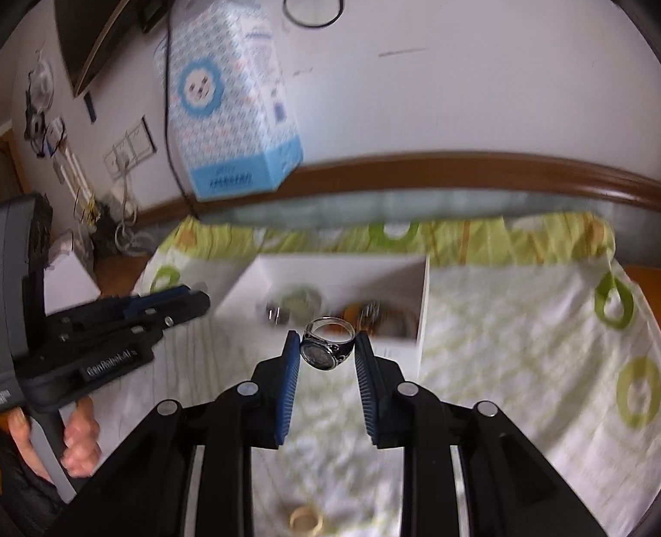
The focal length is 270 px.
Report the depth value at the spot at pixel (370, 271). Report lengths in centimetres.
25.4

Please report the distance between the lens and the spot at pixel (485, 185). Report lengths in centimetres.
25.3

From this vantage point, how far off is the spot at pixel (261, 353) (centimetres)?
24.3

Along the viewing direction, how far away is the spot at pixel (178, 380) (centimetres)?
23.3

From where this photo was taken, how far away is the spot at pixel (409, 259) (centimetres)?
23.0

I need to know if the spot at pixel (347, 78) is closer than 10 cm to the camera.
No.

